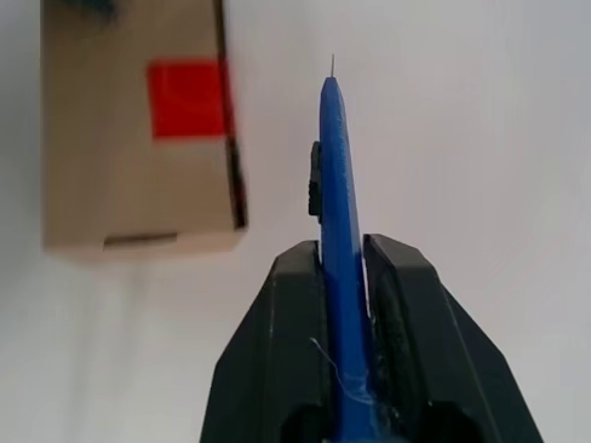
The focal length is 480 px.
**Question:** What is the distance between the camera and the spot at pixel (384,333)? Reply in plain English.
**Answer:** The range from the camera to the spot at pixel (384,333) is 71 millimeters.

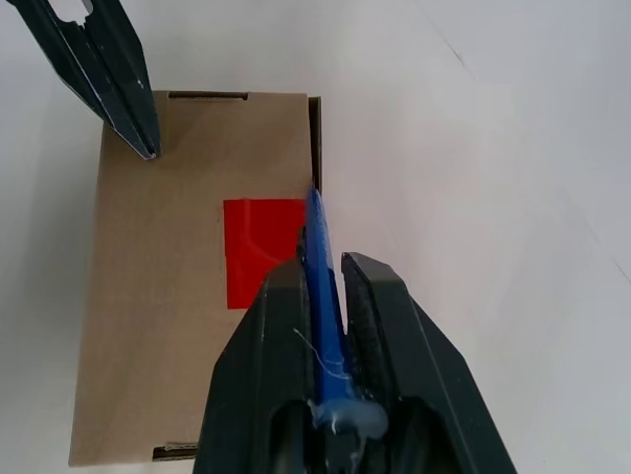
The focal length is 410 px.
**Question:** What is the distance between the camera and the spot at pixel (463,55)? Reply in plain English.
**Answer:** The range from the camera to the spot at pixel (463,55) is 286 millimeters.

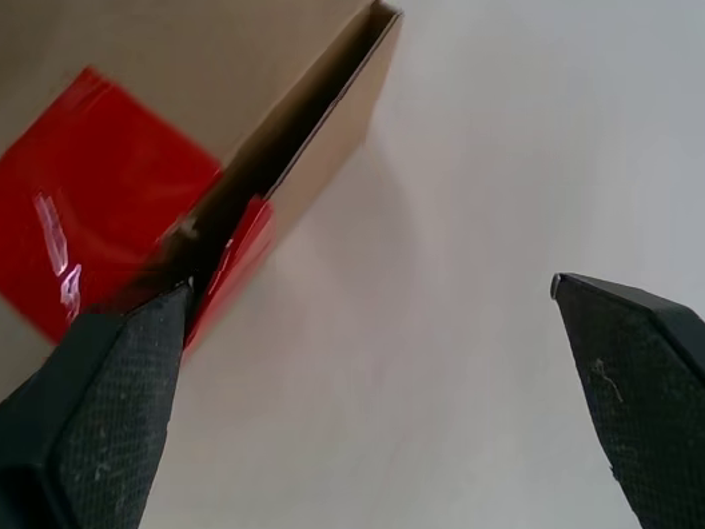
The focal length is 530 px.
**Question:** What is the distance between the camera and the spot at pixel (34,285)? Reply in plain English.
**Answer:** The range from the camera to the spot at pixel (34,285) is 97 millimeters.

